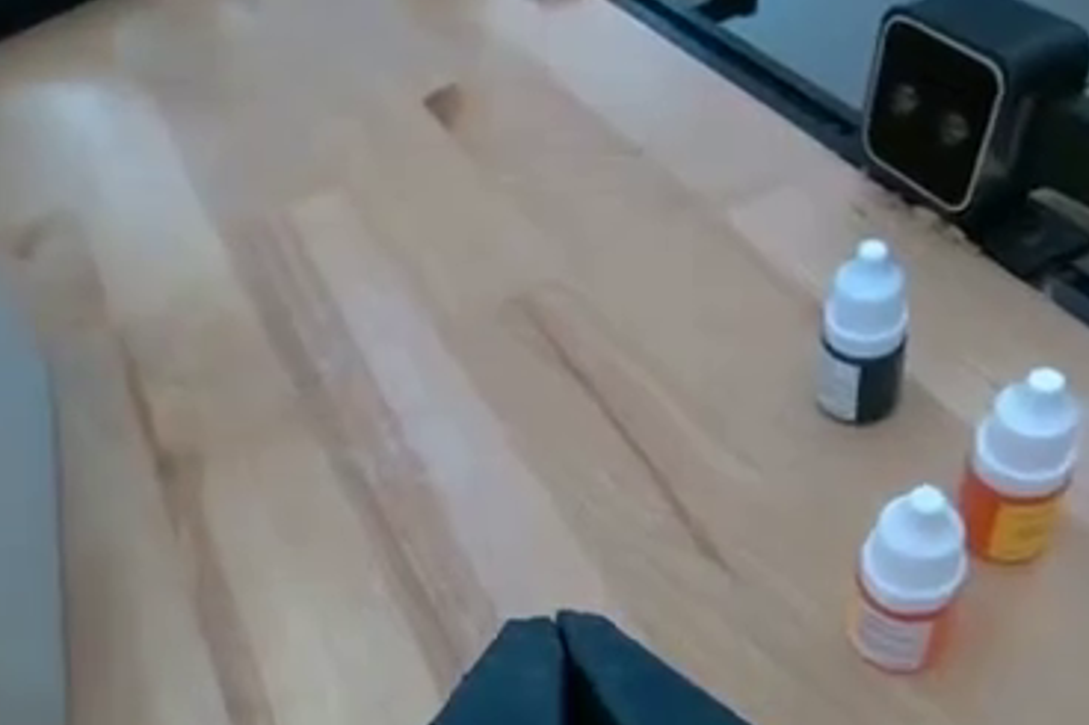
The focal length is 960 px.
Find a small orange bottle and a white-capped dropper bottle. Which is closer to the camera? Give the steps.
Small orange bottle: pixel (1025, 451), depth ~ 17.6 cm
White-capped dropper bottle: pixel (868, 312), depth ~ 20.5 cm
Depths: 17.6 < 20.5
Closer: small orange bottle
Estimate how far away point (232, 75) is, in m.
0.427
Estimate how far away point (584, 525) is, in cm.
23.1
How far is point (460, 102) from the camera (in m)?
0.366
